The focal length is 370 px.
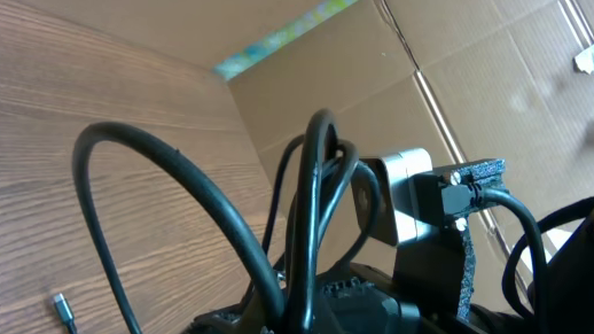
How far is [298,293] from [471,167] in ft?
0.368

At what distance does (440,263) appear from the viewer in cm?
16.4

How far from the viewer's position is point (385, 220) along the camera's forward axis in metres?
0.169

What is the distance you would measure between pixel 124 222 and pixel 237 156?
391 millimetres

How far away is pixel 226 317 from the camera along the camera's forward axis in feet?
0.496

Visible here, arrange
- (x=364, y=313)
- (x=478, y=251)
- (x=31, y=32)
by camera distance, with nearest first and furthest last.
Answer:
(x=364, y=313), (x=31, y=32), (x=478, y=251)

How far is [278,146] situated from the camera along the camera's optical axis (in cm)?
95.3

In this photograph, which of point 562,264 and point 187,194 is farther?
point 187,194

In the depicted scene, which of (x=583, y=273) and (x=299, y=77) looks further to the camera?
(x=299, y=77)

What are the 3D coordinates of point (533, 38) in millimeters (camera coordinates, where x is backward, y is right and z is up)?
(-751, 477, 259)

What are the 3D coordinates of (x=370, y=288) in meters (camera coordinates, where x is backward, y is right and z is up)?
(-0.161, 0.032, -0.053)

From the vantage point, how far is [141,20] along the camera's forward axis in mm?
636

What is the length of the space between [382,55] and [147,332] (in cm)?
71.9

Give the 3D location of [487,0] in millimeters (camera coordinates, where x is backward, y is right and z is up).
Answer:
(-777, 397, 345)

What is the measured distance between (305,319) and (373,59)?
0.852 metres

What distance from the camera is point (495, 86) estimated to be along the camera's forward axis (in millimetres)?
778

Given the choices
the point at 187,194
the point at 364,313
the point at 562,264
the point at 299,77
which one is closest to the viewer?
the point at 364,313

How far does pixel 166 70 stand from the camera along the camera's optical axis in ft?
2.446

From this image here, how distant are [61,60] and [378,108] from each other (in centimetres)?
62.3

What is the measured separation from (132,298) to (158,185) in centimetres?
18.7

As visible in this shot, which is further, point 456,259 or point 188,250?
point 188,250

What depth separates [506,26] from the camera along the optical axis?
0.767 m

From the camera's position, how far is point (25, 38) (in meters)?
0.478
